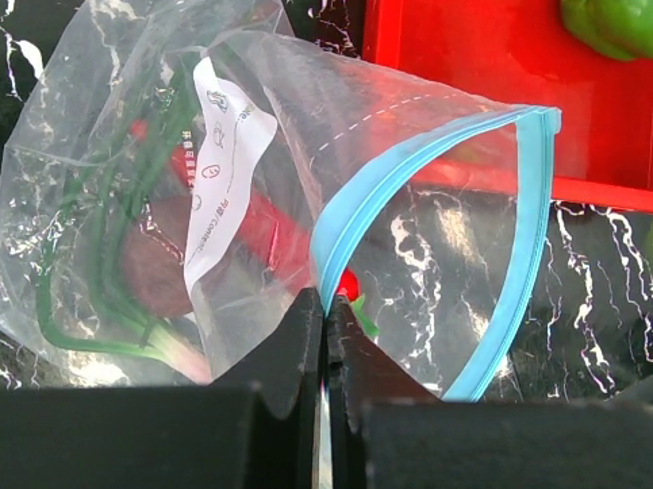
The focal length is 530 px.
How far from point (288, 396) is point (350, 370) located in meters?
0.017

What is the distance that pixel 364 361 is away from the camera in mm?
97

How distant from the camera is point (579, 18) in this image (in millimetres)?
372

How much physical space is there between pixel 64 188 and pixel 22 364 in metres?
0.104

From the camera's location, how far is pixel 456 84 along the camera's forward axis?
373 mm

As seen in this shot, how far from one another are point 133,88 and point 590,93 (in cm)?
33.7

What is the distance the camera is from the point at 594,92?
16.08 inches

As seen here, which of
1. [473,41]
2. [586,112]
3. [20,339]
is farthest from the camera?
[586,112]

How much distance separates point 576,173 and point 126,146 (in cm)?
32.7

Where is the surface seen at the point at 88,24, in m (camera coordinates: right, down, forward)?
(-0.141, -0.130, 0.308)

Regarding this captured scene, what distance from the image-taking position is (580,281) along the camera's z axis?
0.415 meters

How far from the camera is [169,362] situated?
310 millimetres

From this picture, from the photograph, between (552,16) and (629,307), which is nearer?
(552,16)

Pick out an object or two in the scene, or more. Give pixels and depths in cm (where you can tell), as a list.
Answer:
- teal-blue zipper [523,224]
- zip-top bag [143,84]: 31.1 cm

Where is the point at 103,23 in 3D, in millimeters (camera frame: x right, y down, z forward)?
(-132, -131, 310)

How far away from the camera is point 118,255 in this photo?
1.022 ft

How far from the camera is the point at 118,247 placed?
1.022 ft

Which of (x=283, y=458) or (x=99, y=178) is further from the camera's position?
(x=99, y=178)
